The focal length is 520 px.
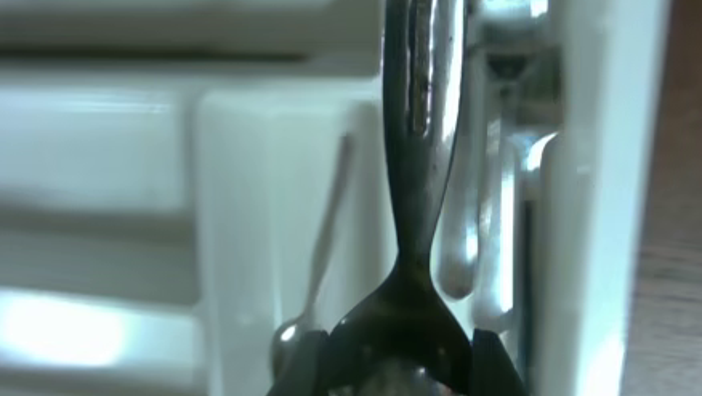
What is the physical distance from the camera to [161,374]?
12.48 inches

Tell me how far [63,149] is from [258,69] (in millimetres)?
132

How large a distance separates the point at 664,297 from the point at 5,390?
1.258 feet

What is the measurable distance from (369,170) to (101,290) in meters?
0.150

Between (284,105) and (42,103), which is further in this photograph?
(42,103)

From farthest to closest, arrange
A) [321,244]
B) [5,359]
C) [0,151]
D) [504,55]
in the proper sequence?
1. [5,359]
2. [0,151]
3. [321,244]
4. [504,55]

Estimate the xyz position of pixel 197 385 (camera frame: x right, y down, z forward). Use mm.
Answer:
(-87, 107, 313)

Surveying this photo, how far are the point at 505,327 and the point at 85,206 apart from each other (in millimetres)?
235

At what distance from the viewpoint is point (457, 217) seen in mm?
249

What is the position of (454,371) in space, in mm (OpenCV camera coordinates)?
(18, 30, 91)

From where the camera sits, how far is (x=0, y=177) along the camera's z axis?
0.309 meters

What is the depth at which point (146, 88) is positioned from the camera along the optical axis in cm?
27.2

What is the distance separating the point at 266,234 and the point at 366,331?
7.22 inches

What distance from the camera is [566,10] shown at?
0.214 m

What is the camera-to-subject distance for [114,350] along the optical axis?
1.052 ft

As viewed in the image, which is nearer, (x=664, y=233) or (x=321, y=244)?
(x=664, y=233)

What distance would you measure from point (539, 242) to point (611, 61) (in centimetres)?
9.9

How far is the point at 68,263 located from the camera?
11.80 inches

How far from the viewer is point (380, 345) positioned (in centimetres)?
9.2

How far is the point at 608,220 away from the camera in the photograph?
186 mm

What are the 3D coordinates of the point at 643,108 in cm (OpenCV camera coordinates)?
(10.3, -3.1, 17.3)

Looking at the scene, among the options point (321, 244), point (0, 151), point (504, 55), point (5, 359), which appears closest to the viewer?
point (504, 55)

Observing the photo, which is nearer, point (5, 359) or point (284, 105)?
point (284, 105)
